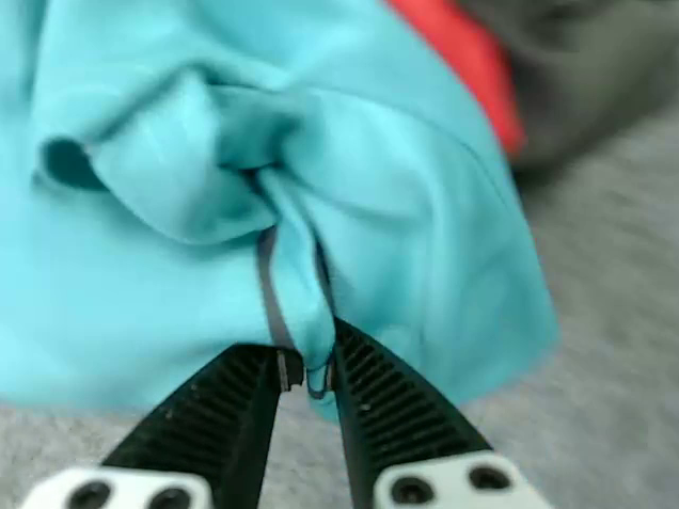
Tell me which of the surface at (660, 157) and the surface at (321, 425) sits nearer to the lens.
surface at (660, 157)
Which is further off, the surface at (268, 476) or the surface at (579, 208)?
surface at (268, 476)
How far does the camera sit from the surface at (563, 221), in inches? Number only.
7.6
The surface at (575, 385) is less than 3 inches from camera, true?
no
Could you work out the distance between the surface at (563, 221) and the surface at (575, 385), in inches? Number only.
2.8
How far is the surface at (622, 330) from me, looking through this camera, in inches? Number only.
8.0
